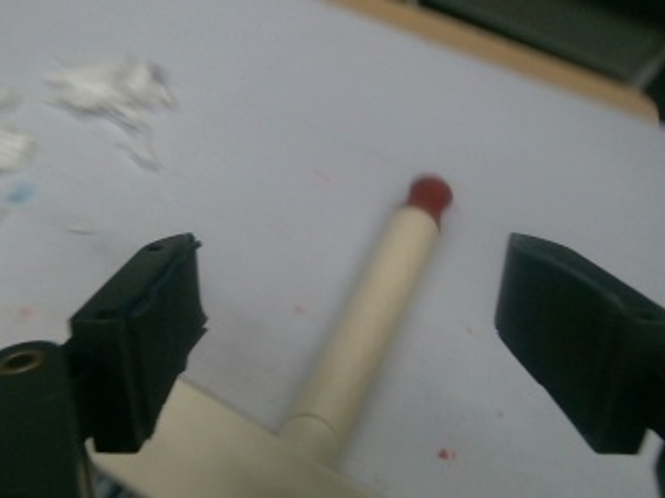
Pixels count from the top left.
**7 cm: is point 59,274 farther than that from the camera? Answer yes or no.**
Yes

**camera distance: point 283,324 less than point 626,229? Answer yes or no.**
Yes

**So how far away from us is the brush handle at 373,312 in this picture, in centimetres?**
18.4 cm

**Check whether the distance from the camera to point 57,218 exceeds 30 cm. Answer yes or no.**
No

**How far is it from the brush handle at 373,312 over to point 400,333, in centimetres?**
1.5 cm

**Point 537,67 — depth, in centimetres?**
39.1 cm

